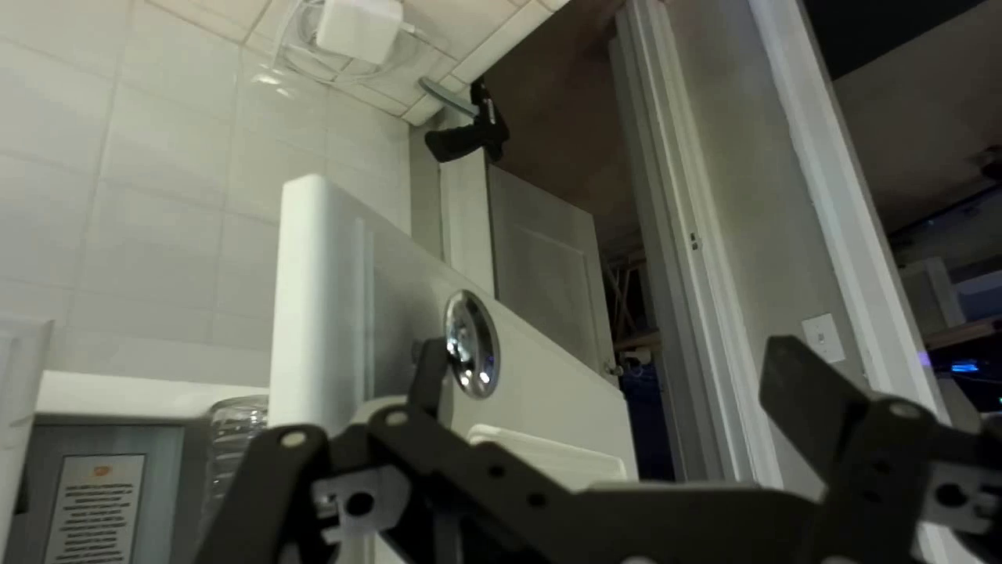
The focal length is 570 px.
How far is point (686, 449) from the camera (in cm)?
141.6
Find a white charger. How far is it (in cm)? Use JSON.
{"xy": [360, 26], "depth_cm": 63.1}
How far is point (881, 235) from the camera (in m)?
1.308
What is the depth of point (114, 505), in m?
0.318
